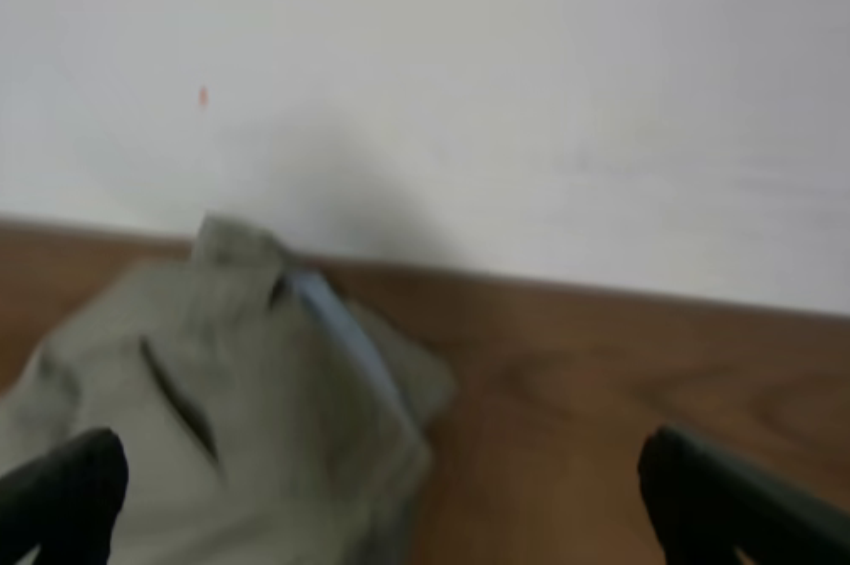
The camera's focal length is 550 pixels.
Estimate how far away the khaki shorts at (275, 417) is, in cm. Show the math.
True span ≈ 25.3 cm
Endpoints: (31, 356), (430, 457)
Apparent span = √((430 - 31)² + (457 - 356)²) = 412 px
Distance = focal length × true span / apparent span = 550 × 25.3 / 412 = 33.8 cm
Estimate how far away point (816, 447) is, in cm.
42.6
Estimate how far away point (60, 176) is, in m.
0.484
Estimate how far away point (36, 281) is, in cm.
49.3
